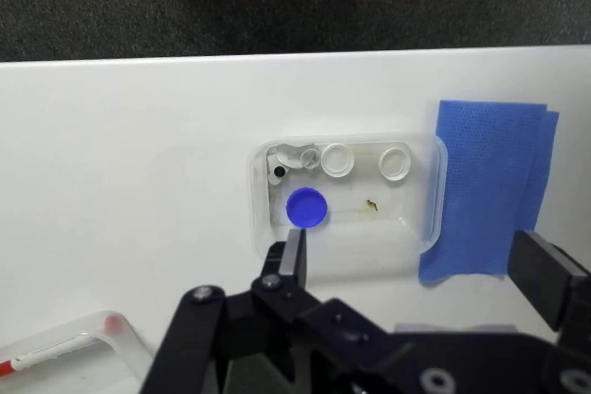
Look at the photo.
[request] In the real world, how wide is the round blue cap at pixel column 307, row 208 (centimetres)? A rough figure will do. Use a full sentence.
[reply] The physical width of the round blue cap at pixel column 307, row 208 comes out to 4 cm.
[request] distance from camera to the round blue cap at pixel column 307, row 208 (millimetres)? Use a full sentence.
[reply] The round blue cap at pixel column 307, row 208 lies at roughly 377 mm from the camera.
